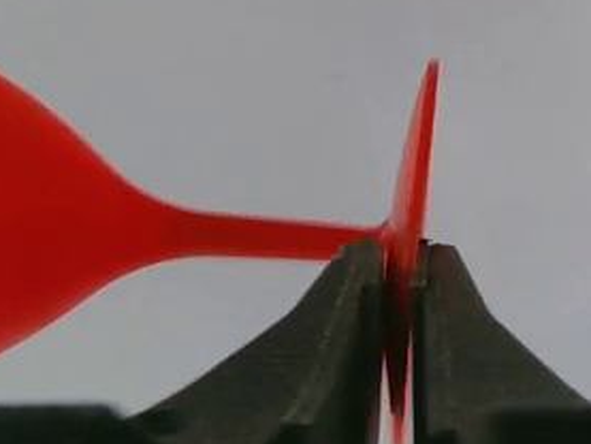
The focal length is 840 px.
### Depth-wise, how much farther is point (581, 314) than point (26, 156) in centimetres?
60.2 cm

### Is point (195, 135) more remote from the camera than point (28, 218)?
yes

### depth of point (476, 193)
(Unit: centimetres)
75.8 cm

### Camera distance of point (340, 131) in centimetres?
76.8 cm

